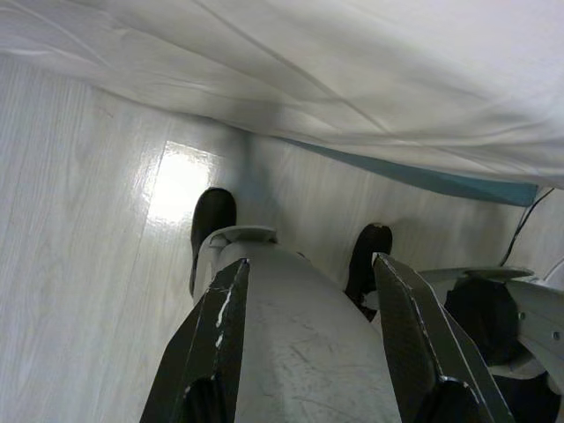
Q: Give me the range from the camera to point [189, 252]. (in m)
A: Close to 0.598m.
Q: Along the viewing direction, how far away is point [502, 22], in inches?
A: It's roughly 6.4in from the lens.
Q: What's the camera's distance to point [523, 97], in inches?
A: Approximately 7.0in.
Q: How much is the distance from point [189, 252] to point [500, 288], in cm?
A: I'd say 44.3cm.
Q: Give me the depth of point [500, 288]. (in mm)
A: 356mm or so.
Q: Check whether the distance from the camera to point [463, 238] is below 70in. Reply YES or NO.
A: YES
